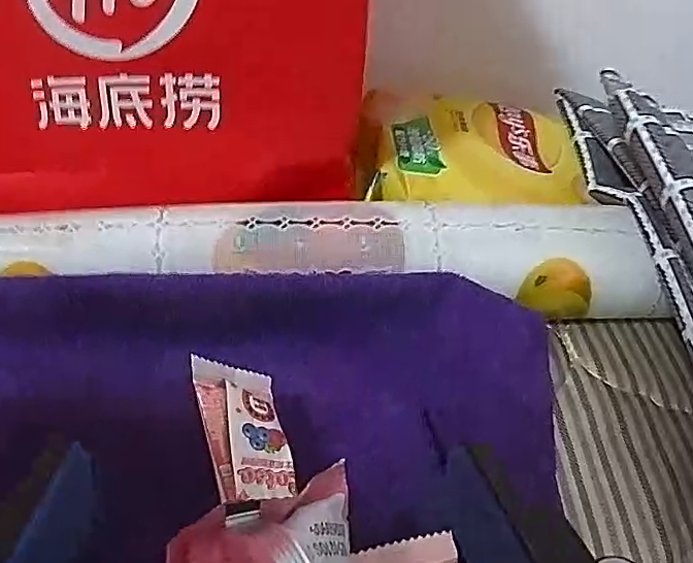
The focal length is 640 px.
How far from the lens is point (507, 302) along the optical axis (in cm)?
27.3

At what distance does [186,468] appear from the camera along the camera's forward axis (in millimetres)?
227

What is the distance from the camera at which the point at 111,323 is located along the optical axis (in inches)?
10.40

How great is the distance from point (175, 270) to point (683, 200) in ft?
0.760

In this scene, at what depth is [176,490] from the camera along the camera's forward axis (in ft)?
0.719

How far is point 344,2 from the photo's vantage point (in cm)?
25.2

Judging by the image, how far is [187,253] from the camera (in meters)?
0.269

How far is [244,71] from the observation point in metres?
0.271

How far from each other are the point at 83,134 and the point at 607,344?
28.6 centimetres

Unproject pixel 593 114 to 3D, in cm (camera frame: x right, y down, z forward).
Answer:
(15.9, -10.4, 37.4)

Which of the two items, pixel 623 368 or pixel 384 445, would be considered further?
pixel 623 368

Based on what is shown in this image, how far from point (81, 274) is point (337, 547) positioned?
0.173 meters

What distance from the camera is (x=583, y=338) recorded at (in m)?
0.311

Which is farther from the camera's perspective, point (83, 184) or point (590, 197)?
point (590, 197)

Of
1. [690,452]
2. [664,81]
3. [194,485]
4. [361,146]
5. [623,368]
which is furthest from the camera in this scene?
[664,81]

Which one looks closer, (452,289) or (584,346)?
(452,289)

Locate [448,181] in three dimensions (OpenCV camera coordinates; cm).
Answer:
(5.5, -5.3, 33.4)

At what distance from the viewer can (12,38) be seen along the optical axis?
253 millimetres

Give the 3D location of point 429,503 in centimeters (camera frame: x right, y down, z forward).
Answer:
(3.1, 8.0, 22.0)

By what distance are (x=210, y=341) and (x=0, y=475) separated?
0.106 meters

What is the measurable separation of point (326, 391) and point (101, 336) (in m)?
0.102

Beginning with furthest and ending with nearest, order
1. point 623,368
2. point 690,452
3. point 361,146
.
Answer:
point 361,146, point 623,368, point 690,452

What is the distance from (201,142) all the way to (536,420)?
0.640ft
